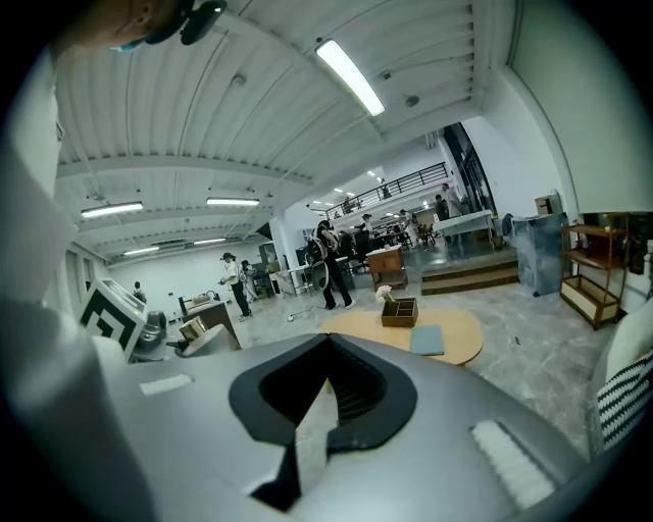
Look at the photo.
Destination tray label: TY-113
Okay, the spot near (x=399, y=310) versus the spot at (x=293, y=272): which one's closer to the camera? The spot near (x=399, y=310).
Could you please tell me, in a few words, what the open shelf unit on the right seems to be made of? Brown wood
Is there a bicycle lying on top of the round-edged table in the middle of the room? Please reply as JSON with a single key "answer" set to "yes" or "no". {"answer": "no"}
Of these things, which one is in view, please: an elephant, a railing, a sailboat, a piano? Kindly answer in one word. Railing
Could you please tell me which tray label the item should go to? The item should go to the tray labelled TY-113.
